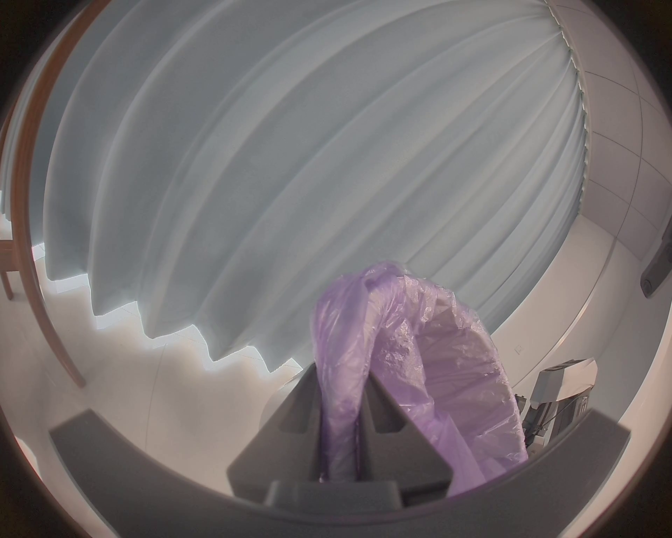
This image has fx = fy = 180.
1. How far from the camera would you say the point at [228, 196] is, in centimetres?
Along the camera's viewing axis, the point at [228, 196] is 26.0 centimetres out.
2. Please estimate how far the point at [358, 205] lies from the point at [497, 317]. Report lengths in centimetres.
Between the point at [358, 205] and the point at [497, 317], the distance is 158.6 centimetres.
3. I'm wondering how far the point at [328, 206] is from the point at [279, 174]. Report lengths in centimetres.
The distance separating the point at [279, 174] and the point at [328, 206] is roughly 11.3 centimetres.
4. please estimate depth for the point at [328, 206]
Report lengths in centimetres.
The point at [328, 206] lies at roughly 32.7 centimetres from the camera.
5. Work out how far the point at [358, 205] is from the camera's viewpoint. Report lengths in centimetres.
Along the camera's viewing axis, the point at [358, 205] is 31.6 centimetres out.
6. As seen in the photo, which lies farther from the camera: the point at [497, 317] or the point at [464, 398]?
Comparing how far the point at [497, 317] and the point at [464, 398] are from the camera, the farther is the point at [497, 317].
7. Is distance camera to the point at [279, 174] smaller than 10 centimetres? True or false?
False
